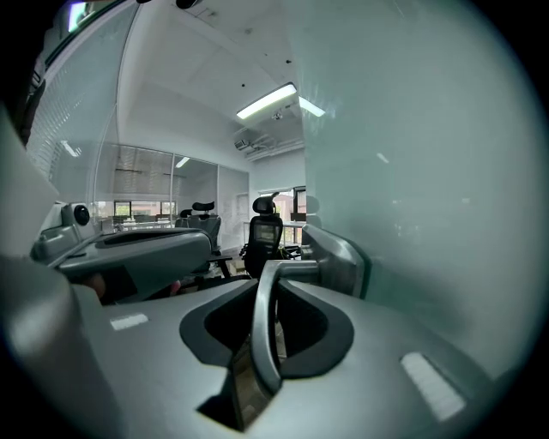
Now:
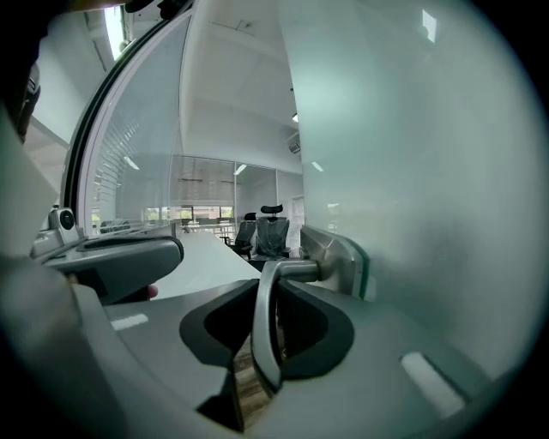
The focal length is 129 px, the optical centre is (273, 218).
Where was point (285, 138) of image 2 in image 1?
[231, 133]
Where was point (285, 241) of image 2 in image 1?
[216, 239]
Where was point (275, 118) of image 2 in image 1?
[223, 112]
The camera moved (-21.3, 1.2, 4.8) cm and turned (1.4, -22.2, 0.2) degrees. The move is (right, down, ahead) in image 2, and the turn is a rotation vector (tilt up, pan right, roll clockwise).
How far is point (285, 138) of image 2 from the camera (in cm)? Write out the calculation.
Same point in image 1: (231, 133)
Lens distortion: too large to triangulate
Estimated depth ≈ 384.8 cm
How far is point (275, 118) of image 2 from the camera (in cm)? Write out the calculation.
Same point in image 1: (223, 112)
Lens distortion: too large to triangulate
Estimated depth ≈ 307.0 cm
